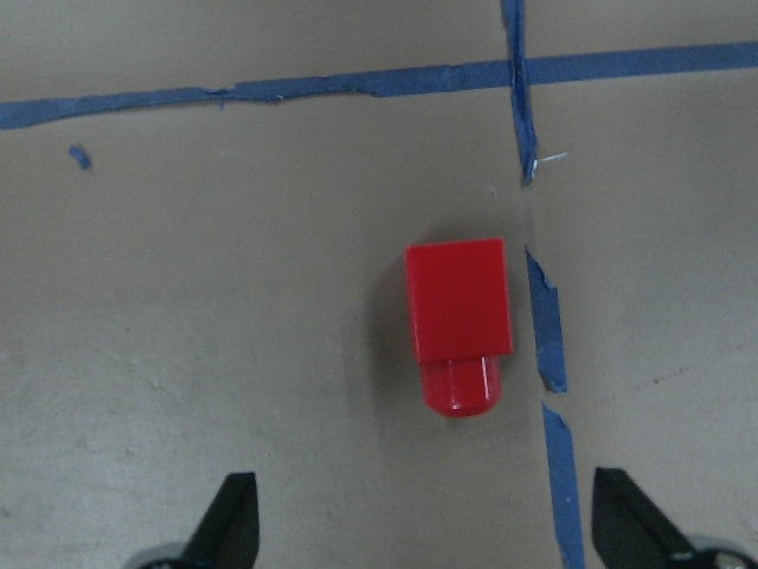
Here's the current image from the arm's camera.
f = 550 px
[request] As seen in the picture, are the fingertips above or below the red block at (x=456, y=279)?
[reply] below
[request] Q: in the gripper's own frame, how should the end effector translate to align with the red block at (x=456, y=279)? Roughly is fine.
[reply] 1cm right, then 6cm up
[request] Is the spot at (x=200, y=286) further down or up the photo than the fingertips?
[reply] up
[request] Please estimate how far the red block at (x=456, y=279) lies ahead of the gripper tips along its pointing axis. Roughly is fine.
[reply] 2cm
